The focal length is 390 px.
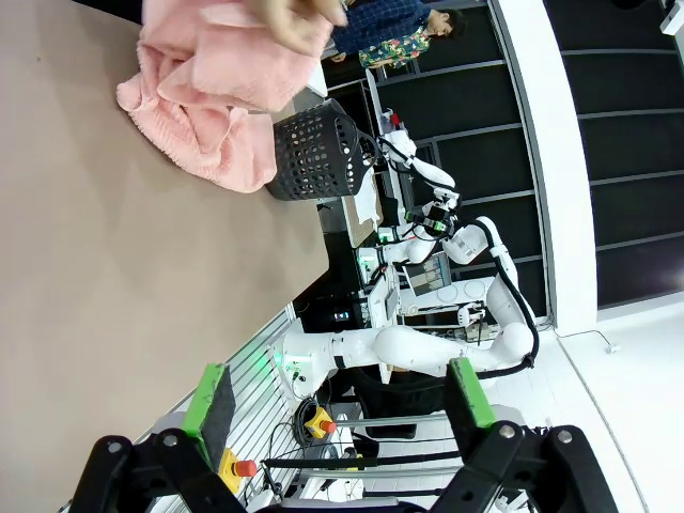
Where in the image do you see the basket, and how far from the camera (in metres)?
(314, 155), 0.807 metres

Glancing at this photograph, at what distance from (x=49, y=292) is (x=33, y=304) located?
26mm

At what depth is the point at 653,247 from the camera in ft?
12.23

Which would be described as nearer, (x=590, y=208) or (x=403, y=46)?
(x=403, y=46)

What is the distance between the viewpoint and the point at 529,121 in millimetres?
3804

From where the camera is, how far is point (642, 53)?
121.52 inches

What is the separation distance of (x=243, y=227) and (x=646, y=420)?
3494mm

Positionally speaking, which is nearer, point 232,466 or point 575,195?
point 232,466

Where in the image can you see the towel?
(213, 95)

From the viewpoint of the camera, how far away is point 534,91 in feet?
11.89

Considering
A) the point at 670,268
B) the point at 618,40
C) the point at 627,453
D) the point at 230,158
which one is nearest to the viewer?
the point at 230,158

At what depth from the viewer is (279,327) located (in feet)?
3.79

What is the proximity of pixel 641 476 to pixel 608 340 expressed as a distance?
200.6cm

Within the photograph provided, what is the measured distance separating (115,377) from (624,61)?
16.980 feet

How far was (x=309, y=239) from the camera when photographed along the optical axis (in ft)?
3.70

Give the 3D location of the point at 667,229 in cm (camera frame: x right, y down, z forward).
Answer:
(407.7, -41.6, 360.6)

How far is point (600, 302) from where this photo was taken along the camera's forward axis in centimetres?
410.8

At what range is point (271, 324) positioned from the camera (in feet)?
3.65

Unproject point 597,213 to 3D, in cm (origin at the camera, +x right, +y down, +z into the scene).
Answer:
(300.9, -57.8, 383.7)
